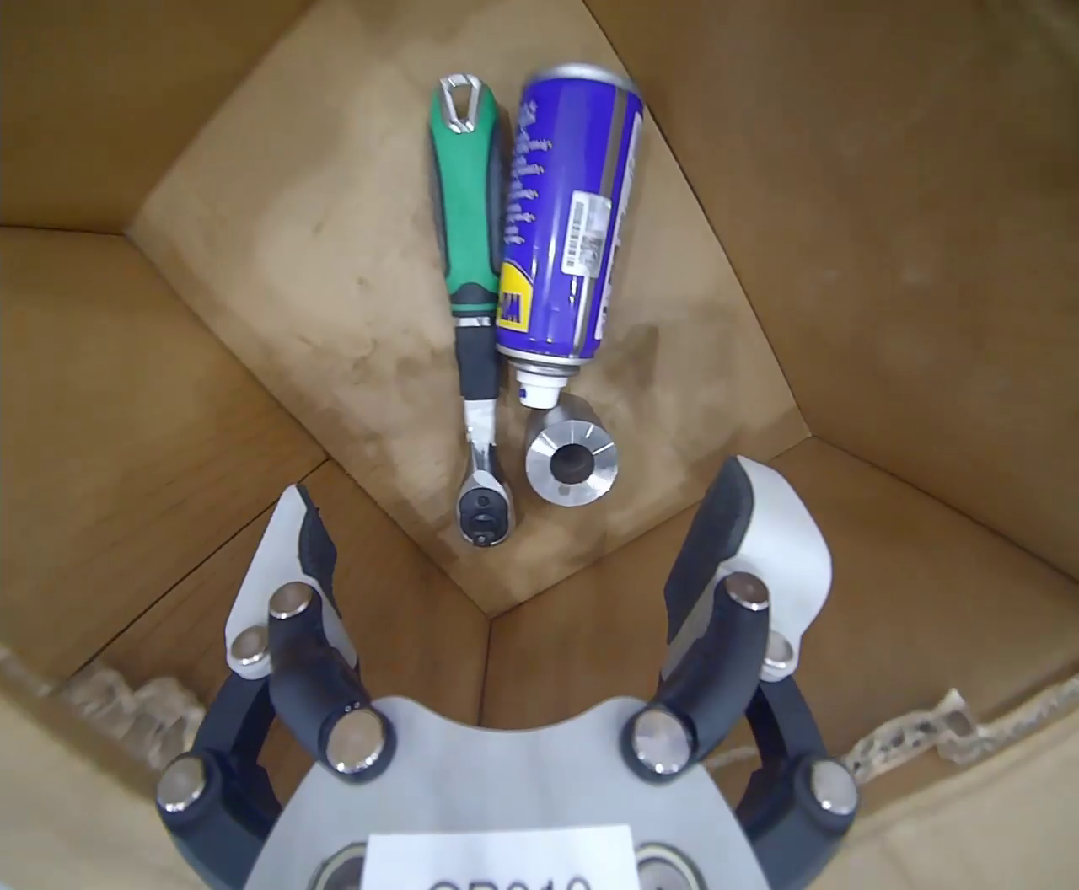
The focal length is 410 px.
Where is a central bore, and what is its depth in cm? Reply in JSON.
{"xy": [572, 460], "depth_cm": 18.6}
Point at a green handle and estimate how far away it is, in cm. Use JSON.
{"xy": [474, 276], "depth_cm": 17.1}
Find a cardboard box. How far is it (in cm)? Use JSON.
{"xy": [883, 252], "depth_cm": 10.4}
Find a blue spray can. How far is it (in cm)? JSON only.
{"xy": [566, 220], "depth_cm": 14.8}
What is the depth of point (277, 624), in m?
0.075
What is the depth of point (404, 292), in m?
0.196
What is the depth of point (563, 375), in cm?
17.8
